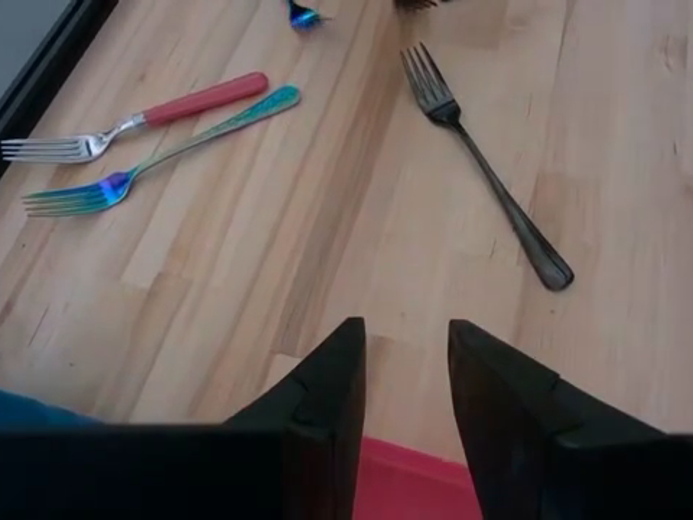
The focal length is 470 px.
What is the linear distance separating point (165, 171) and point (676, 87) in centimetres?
37.9

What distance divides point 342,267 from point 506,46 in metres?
0.22

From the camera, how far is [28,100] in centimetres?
37.8

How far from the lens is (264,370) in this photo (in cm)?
28.2

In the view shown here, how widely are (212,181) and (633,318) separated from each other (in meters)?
0.29

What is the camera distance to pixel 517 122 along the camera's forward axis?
1.085 feet

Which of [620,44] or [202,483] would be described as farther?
[620,44]

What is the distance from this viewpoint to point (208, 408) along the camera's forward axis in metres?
0.28

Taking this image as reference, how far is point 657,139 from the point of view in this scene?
12.24 inches

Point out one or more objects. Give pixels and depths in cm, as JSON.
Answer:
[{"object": "red-handled fork", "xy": [142, 123], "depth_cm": 36.3}]

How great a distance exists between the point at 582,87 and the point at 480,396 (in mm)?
331

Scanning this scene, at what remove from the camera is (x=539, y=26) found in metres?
0.36

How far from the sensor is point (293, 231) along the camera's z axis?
317 mm

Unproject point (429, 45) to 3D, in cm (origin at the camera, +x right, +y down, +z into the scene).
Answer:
(6.7, -17.1, 36.9)

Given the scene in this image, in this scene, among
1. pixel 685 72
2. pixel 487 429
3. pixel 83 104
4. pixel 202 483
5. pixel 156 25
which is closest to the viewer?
pixel 202 483

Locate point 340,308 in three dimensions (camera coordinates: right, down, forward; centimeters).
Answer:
(-0.4, 3.0, 29.1)

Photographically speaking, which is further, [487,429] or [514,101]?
[514,101]

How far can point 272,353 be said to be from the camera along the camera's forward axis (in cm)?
28.6
